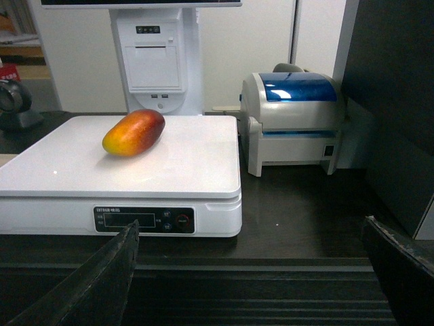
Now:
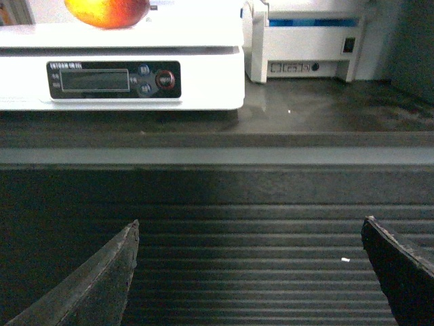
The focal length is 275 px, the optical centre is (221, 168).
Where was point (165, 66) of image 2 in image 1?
[182, 211]
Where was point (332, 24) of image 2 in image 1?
[314, 135]
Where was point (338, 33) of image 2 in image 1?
[320, 142]
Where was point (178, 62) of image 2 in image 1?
[192, 209]
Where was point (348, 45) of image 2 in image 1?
[328, 150]
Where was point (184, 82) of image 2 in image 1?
[196, 222]
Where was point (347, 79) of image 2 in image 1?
[328, 173]
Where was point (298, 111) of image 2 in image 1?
[285, 224]
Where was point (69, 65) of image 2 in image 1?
[110, 209]
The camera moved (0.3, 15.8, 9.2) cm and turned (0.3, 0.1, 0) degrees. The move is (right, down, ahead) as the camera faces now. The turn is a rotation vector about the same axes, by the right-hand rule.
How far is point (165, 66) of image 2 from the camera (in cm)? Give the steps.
In image 1: (182, 211)
Lens distortion: small
Without the rotation = (182, 211) rotated by (-0.3, -0.1, 0) degrees = (181, 212)
Disparity in y = 212 - 66 = 146 px
Pixels from centre = 212 - 168 = 44 px
Depth = (focal length · move down - pixels from centre · move ahead) / disparity = (275 · 15.8 - 44 · 9.2) / 146 = (4345 - 404.8) / 146 = 3940.2 / 146 = 27.0 cm
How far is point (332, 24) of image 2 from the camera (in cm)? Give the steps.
In image 1: (314, 135)
Lens distortion: small
Without the rotation = (314, 135) rotated by (-0.3, -0.1, 0) degrees = (313, 136)
Disparity in y = 136 - 24 = 112 px
Pixels from centre = 136 - 168 = -32 px
Depth = (focal length · move down - pixels from centre · move ahead) / disparity = (275 · 15.8 - (-32) · 9.2) / 112 = (4345 - (-294.4)) / 112 = 4639.4 / 112 = 41.4 cm
